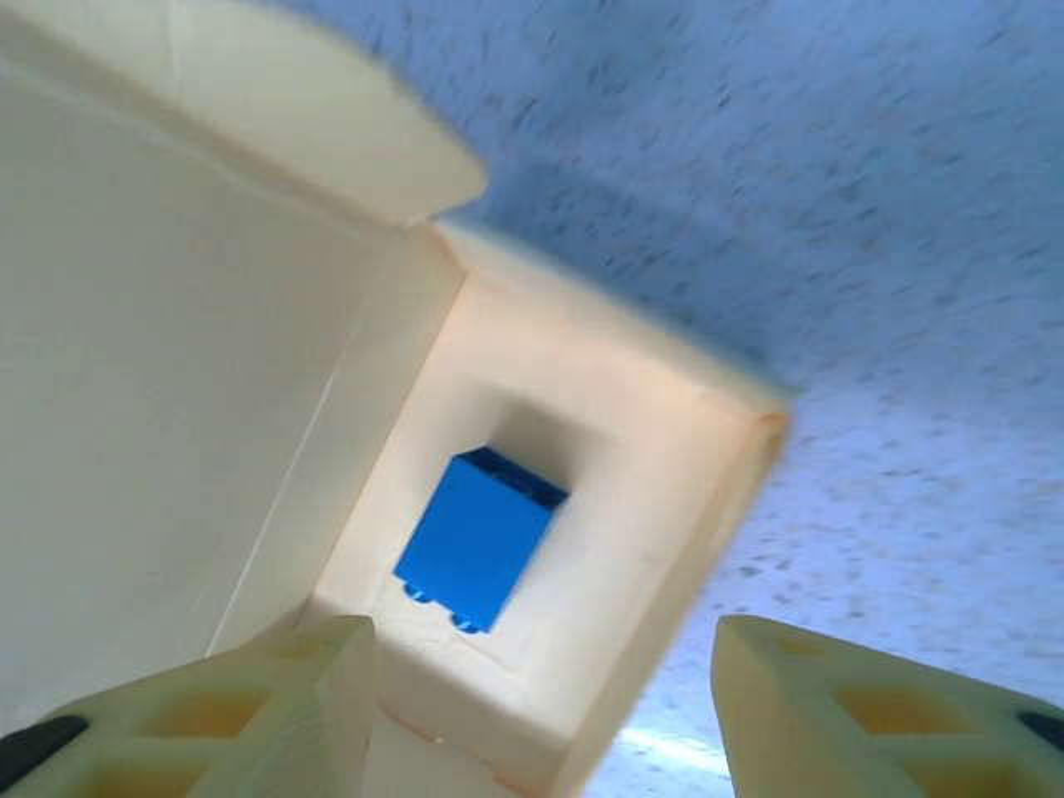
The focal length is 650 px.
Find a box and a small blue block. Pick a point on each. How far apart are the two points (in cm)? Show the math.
Box: at (256, 348), depth ≈ 14.0 cm
Small blue block: at (489, 514), depth ≈ 17.4 cm
Difference across the image ≈ 6.4 cm
Depth difference = 17.4 - 14.0 = 3.4 cm
Straight-line distance = √(difference across the image² + depth difference²) = √(6.4² + 3.4²) = 7.2 cm
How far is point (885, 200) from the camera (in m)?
0.183
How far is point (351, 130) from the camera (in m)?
0.110
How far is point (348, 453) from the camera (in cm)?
19.6
